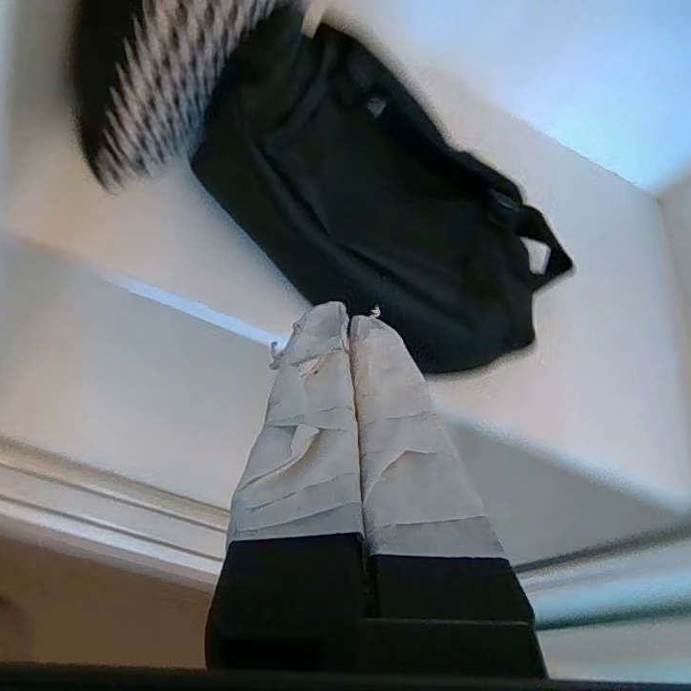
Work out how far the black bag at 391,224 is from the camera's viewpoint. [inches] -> Approximately 19 in.
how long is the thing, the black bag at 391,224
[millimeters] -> It comes to about 326 mm.
